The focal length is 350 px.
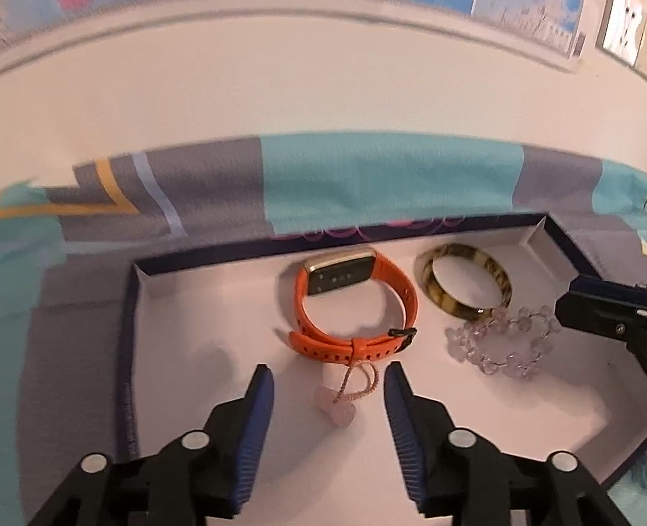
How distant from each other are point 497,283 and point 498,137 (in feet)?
0.555

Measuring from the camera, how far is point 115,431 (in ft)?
0.351

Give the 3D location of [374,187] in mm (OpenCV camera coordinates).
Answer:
(41, -61, 280)

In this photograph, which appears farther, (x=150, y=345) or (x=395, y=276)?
(x=395, y=276)

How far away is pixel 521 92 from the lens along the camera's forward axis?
0.888 feet

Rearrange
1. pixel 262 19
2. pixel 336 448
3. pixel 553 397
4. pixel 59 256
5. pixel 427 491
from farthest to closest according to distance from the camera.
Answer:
pixel 59 256 > pixel 262 19 > pixel 553 397 > pixel 336 448 > pixel 427 491

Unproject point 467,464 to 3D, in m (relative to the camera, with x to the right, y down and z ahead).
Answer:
(0.033, 0.045, 0.065)

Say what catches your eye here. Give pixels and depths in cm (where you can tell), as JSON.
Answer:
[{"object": "tortoiseshell bangle", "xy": [465, 283]}, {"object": "cord", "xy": [340, 401]}, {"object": "clear bead bracelet", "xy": [502, 341]}, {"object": "shallow white box", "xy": [187, 327], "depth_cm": 17.5}, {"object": "orange watch", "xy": [353, 309], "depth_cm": 19.5}]

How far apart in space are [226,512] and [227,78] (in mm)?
241

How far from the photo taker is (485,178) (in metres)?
0.305

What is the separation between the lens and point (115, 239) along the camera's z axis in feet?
0.789

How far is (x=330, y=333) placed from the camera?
183mm

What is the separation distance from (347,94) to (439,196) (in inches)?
4.86

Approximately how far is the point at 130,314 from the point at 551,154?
16.24 inches

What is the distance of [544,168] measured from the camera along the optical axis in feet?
1.043

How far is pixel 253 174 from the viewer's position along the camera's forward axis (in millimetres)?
246

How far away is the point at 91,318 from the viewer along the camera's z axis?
171 millimetres

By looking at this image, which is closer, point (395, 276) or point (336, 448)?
point (336, 448)
